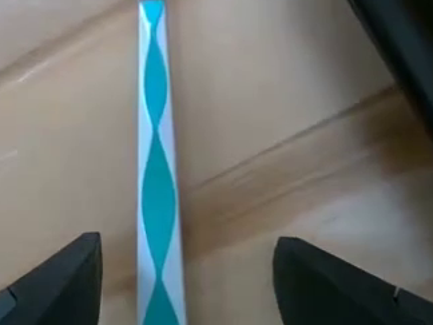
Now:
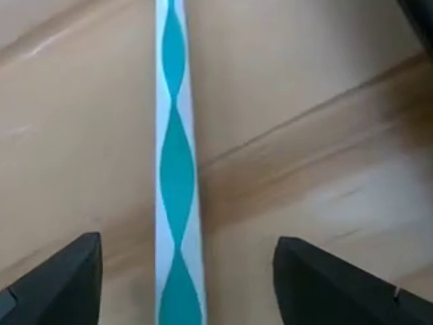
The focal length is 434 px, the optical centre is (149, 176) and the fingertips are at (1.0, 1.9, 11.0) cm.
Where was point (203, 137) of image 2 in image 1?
[185, 163]
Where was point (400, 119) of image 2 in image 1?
[377, 148]
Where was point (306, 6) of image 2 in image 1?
[286, 37]
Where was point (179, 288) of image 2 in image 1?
[160, 315]
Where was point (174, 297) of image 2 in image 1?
out of view
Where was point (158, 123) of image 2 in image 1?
[140, 150]
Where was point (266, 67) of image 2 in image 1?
[248, 96]
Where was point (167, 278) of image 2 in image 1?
[147, 306]
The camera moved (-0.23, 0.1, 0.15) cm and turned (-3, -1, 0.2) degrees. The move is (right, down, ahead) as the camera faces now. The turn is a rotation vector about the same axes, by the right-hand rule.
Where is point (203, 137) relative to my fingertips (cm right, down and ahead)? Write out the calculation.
In image 1: (185, 163)
Lens distortion: small
Corrected for the turn = (185, 163) rotated by (3, 1, -0.2) degrees = (193, 140)
Shift in x = 193 - 203 = -10 px
Pixels from centre = 193 - 149 = 44 px
Depth = (focal length * move right - pixels from centre * move ahead) / shift = (434 * (-0.23) - 44 * 0.15) / (-10) = (-99.82 - 6.6) / (-10) = -106.42 / (-10) = 10.6 cm
Right of the camera = (x - centre x) * depth / focal length = (203 - 149) * 10.6 / 434 = 1.3 cm
Down from the camera = (y - centre y) * depth / focal length = (137 - 176) * 10.6 / 434 = -1.0 cm
Offset = (right, down, depth) - fingertips = (1.3, -1.0, 10.6) - (1.0, 1.9, 11.0) = (0.3, -2.9, -0.4) cm
Between the fingers? no
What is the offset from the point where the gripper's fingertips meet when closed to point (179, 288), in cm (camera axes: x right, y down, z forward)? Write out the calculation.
In image 1: (160, 315)
Lens distortion: small
Corrected for the turn = (160, 315) rotated by (3, 1, -0.2) degrees = (168, 290)
Shift in x = 168 - 179 = -11 px
Pixels from centre = 168 - 149 = 19 px
Depth = (focal length * move right - pixels from centre * move ahead) / shift = (434 * (-0.23) - 19 * 0.15) / (-11) = (-99.82 - 2.85) / (-11) = -102.67 / (-11) = 9.3 cm
Right of the camera = (x - centre x) * depth / focal length = (179 - 149) * 9.3 / 434 = 0.6 cm
Down from the camera = (y - centre y) * depth / focal length = (288 - 176) * 9.3 / 434 = 2.4 cm
Offset = (right, down, depth) - fingertips = (0.6, 2.4, 9.3) - (1.0, 1.9, 11.0) = (-0.4, 0.5, -1.7) cm
Between the fingers? yes
